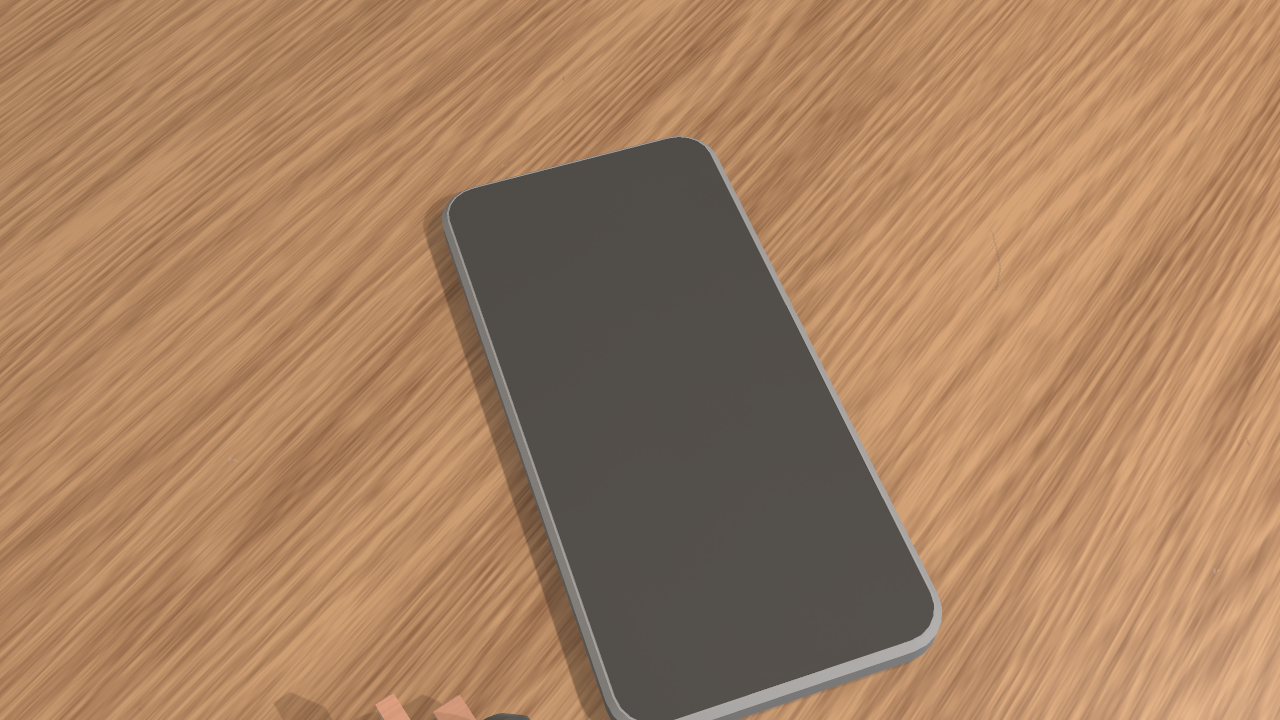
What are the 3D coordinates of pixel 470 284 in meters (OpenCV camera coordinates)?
(-0.042, -0.019, 0.348)

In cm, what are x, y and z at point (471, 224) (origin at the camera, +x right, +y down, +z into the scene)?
(-4.3, -3.5, 35.9)

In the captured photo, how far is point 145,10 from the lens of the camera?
0.417 metres

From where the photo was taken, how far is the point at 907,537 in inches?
12.18

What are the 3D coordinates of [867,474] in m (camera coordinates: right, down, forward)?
(0.051, 0.026, 0.317)

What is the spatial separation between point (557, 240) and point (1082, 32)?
17.2cm

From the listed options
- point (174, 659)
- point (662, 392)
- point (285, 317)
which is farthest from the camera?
point (285, 317)

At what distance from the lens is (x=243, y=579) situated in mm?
312

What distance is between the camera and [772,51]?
0.406 m

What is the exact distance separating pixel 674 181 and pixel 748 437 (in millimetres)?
80

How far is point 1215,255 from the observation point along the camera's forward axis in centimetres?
36.3

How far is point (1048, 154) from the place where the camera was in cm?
38.3

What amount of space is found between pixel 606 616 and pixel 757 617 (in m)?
0.032

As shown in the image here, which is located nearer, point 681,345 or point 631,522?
point 631,522

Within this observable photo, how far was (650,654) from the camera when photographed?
0.293 meters

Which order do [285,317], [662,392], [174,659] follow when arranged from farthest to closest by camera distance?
[285,317] → [662,392] → [174,659]

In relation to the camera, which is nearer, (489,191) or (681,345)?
(681,345)

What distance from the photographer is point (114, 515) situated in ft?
1.055

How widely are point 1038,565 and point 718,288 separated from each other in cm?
10.0

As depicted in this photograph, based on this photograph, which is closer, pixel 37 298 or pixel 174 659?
pixel 174 659

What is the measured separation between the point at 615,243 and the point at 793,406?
0.064 metres

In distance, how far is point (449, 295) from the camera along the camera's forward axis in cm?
35.7

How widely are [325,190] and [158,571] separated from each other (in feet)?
0.375
